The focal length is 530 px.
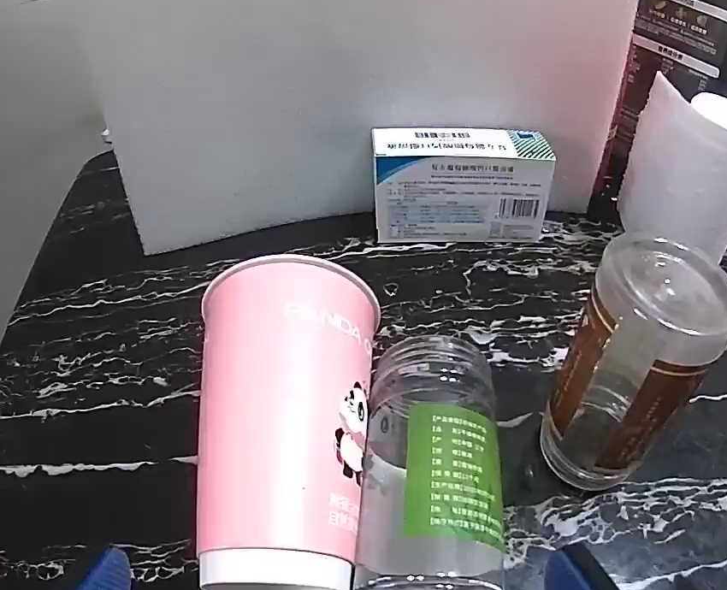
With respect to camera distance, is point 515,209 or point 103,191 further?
point 103,191

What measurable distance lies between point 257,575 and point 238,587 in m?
0.014

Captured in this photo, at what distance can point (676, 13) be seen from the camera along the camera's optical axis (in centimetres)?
32.6

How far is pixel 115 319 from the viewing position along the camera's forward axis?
335mm

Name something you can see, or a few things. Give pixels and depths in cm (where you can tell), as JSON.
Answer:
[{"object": "clear jar", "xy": [431, 500]}, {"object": "medicine box", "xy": [461, 197], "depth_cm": 34.8}, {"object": "brown-labelled glass", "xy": [641, 363]}, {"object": "white foam board", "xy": [350, 56], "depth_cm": 31.1}]

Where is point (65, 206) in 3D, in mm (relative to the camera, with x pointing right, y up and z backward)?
(-290, 99, -456)

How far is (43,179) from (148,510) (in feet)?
1.596

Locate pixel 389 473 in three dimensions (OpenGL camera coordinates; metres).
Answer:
(0.010, -0.068, -0.193)

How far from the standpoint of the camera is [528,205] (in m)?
0.352

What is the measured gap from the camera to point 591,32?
29.1 centimetres

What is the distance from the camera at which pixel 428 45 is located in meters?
0.308

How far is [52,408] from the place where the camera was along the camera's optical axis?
0.283 meters

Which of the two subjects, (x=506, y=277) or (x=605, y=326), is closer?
(x=605, y=326)

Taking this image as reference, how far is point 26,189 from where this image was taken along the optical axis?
1.789 ft

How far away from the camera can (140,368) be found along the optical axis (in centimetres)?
30.2

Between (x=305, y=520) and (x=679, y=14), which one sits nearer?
(x=305, y=520)

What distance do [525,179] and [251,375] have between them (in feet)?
0.759

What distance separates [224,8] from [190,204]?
0.147 meters
